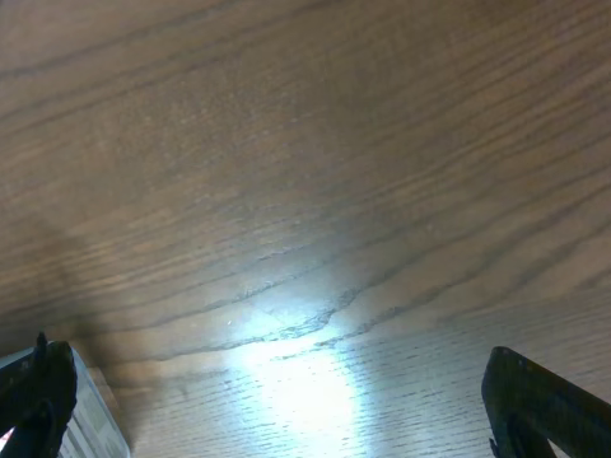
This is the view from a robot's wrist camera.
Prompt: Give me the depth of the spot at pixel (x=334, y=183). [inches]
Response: 9.5

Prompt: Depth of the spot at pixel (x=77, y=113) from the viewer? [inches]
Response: 9.6

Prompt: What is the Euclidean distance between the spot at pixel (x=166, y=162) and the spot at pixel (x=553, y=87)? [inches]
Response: 8.5

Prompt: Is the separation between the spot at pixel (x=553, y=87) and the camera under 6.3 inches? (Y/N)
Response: N

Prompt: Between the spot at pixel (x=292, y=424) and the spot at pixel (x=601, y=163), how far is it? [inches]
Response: 9.6

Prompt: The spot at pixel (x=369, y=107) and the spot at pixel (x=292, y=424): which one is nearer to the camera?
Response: spot at pixel (x=369, y=107)

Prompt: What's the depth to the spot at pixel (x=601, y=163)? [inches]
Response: 8.9

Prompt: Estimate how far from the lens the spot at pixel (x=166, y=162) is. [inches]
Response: 9.7

